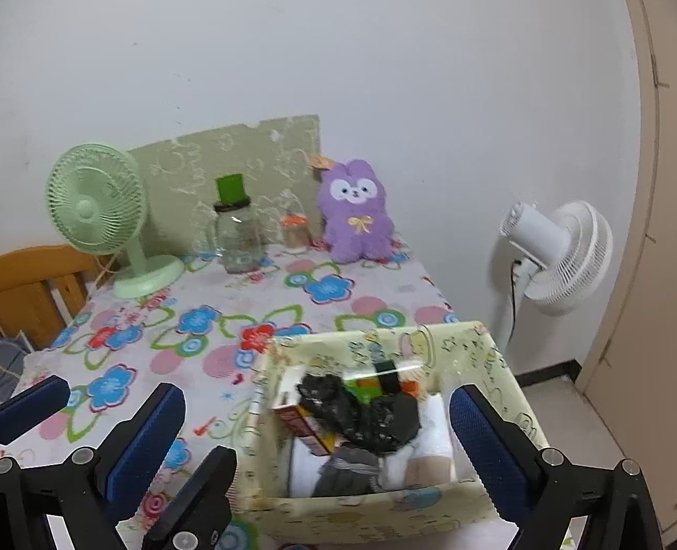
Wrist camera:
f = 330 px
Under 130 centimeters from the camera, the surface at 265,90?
Yes.

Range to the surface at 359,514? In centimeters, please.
It's 14.2 centimeters away.

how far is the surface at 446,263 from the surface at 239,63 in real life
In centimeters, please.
My estimate is 69.7 centimeters.

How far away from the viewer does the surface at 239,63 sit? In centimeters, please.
I'd say 55.8 centimeters.

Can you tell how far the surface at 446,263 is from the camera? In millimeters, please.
Its depth is about 828 millimeters.

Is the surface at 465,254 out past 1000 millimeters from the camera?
No.

